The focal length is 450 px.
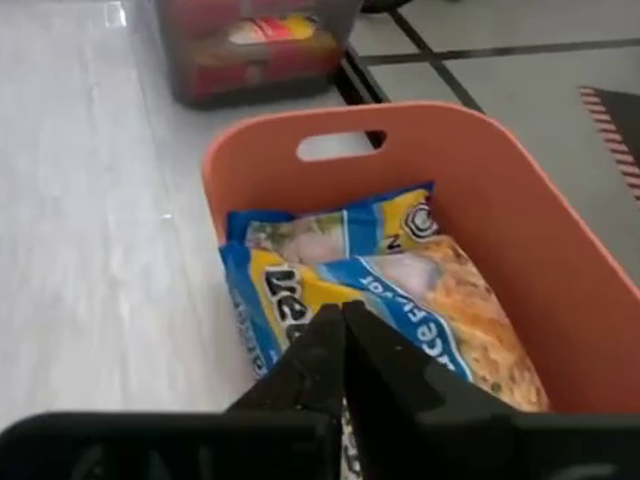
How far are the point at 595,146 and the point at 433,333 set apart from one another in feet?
6.540

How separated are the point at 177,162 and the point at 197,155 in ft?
0.045

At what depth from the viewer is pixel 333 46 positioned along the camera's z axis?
30.3cm

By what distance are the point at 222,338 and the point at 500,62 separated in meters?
2.222

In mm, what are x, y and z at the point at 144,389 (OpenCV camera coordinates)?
(-77, 65, 190)

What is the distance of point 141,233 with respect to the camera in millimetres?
236

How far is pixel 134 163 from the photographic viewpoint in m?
0.265

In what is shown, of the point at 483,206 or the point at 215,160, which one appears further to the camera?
the point at 483,206

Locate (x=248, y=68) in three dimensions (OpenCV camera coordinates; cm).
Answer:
(-4.7, -11.2, 28.9)

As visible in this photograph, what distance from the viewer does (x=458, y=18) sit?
2265 mm

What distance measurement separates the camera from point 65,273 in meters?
0.214

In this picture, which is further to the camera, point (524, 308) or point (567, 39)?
point (567, 39)

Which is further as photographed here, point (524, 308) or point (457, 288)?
point (524, 308)

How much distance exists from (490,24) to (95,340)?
8.351 feet

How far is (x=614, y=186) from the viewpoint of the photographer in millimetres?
1671

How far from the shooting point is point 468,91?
1.889 meters

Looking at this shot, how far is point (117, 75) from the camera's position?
0.310 meters

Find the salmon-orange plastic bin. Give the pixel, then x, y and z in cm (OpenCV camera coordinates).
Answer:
(500,229), at (8.3, -0.5, 21.3)
